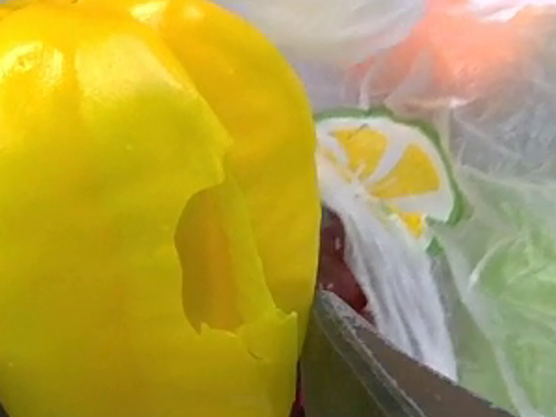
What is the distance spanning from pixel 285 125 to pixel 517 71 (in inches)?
4.67

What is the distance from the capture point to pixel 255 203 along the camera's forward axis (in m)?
0.115

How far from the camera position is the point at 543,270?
20.1cm

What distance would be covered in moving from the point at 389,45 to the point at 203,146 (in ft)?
0.392

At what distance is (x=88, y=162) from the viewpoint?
99 mm

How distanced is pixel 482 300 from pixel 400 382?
0.101 meters

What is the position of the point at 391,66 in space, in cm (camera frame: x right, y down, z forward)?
(2.9, -3.7, 21.5)

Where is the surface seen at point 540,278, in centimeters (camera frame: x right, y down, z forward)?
(6.1, 1.7, 19.9)

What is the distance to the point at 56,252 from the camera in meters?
0.102

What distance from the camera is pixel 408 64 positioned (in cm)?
21.5

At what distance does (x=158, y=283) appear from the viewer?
10.9 cm

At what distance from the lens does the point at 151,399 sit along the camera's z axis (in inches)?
4.66

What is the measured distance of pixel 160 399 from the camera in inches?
4.68

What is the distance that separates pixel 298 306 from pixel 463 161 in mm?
102

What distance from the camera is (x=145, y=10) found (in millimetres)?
103

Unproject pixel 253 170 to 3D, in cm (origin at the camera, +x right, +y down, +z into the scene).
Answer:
(-0.4, -0.5, 11.3)
